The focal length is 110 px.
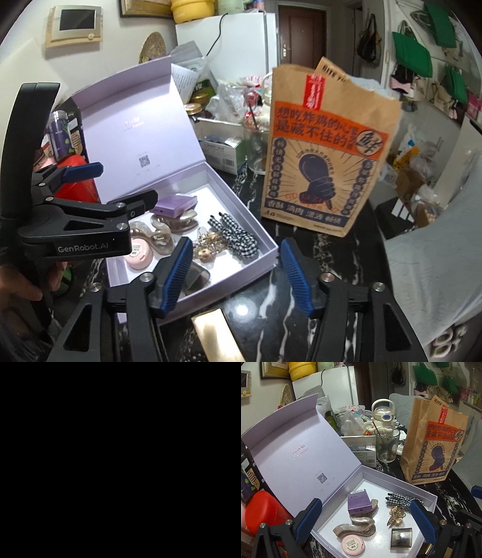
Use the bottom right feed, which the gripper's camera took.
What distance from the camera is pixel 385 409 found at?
1.260 feet

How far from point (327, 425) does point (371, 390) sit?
11.938ft

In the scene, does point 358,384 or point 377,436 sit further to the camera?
point 358,384

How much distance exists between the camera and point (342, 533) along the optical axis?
0.193m

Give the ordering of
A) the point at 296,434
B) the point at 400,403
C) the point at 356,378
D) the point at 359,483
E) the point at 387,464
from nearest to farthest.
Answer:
the point at 296,434 < the point at 359,483 < the point at 387,464 < the point at 400,403 < the point at 356,378

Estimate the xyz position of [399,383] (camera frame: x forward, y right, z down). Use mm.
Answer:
(1558, 695, -1471)

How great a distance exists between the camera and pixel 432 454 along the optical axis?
8.79 inches

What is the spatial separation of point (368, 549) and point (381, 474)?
191mm

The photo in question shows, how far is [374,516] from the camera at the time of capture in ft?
0.773

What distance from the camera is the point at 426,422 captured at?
17.1 centimetres

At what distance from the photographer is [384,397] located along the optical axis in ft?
8.953

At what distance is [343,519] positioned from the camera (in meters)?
0.236

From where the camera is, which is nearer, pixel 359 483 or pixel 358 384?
pixel 359 483

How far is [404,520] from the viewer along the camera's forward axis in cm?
21.5

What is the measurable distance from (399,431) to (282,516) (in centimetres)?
43.2

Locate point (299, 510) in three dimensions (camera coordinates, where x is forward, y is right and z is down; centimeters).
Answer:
(18.2, -13.6, 10.6)

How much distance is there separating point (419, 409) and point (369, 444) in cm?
19.7

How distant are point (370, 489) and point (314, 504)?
0.741 ft

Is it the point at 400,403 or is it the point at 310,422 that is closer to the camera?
the point at 310,422

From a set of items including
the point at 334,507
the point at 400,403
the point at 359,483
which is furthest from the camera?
the point at 400,403

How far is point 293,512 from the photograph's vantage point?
6.85 inches

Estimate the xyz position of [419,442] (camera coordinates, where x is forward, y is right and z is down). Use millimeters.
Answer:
(208, 125, -40)

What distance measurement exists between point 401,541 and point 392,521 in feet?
0.176
